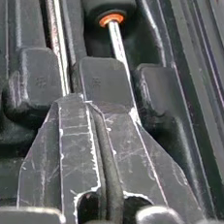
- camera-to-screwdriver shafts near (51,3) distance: 0.121 meters.
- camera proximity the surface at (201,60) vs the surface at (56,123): The surface at (56,123).
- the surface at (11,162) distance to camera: 0.107 meters.
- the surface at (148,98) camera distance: 0.122 meters.
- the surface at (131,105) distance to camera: 0.118 meters.
